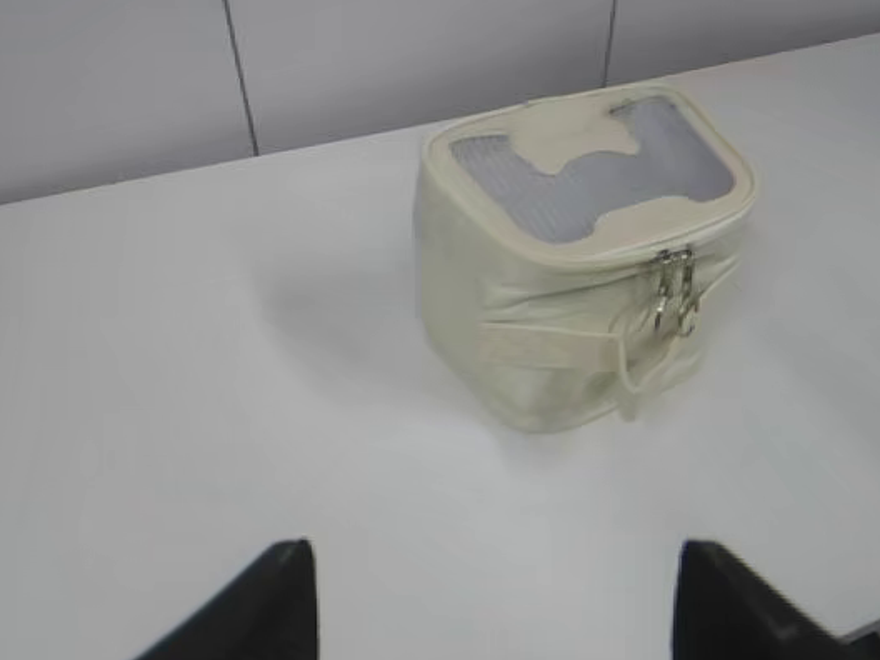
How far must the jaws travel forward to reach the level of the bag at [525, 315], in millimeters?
Close to 311 millimeters.
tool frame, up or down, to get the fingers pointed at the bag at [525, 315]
In gripper coordinates, the vertical direction toward the bag at [525, 315] is down.
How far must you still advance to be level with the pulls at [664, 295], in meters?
0.329 meters from the fingertips.
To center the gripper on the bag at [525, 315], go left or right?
Looks like right.
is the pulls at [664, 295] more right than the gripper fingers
Yes
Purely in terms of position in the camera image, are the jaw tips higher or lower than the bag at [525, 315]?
The jaw tips are lower in the camera image.
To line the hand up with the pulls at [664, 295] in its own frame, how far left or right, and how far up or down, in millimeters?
Move the gripper 98 millimeters to the right and 49 millimeters down.
